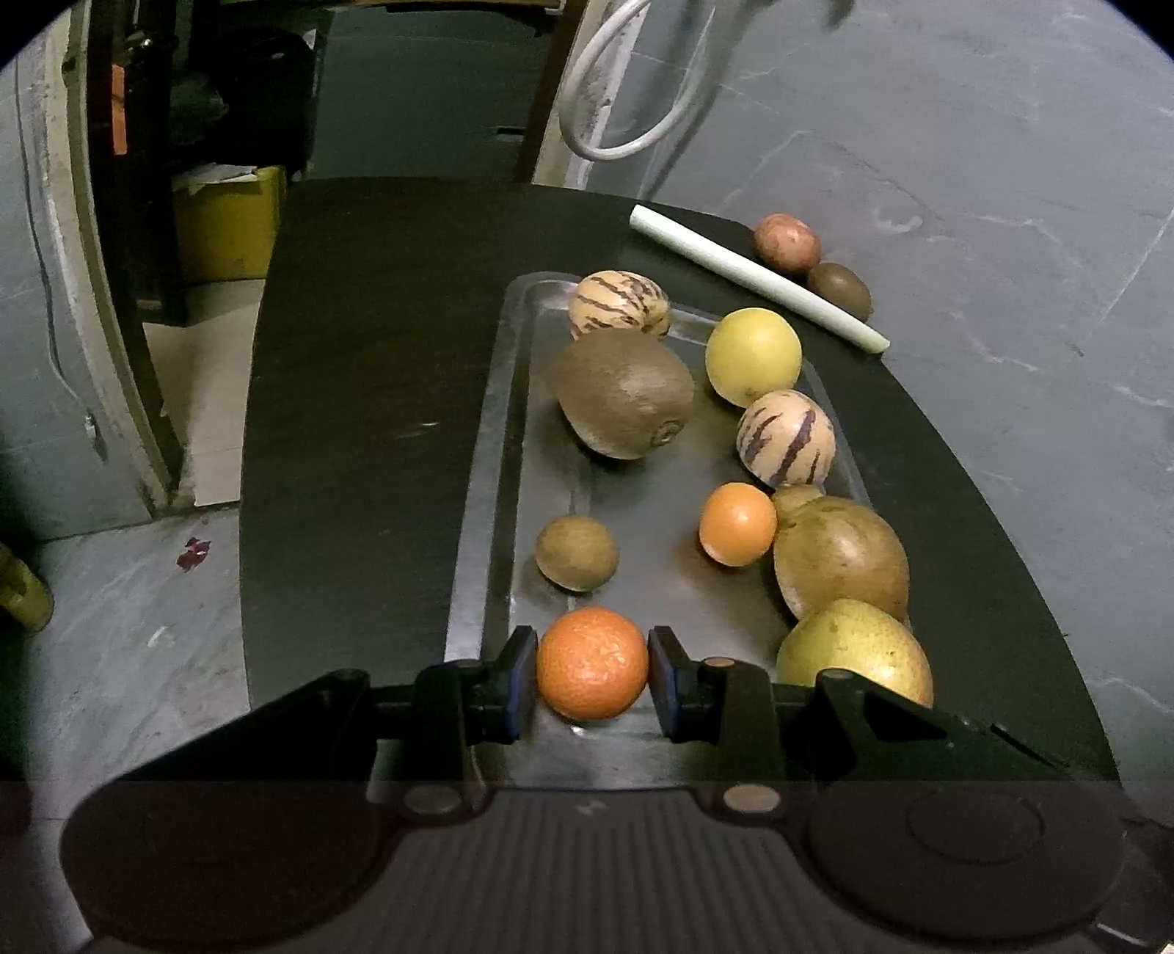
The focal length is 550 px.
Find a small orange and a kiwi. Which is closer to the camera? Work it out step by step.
Small orange: pixel (593, 657), depth ≈ 14.9 cm
Kiwi: pixel (621, 389), depth ≈ 22.0 cm
Compare the depths: 14.9 < 22.0
Closer to the camera: small orange
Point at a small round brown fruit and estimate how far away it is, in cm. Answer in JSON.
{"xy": [789, 246], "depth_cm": 44.3}
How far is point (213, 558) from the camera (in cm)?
86.0
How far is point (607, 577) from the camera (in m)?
0.195
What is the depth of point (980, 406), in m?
0.355
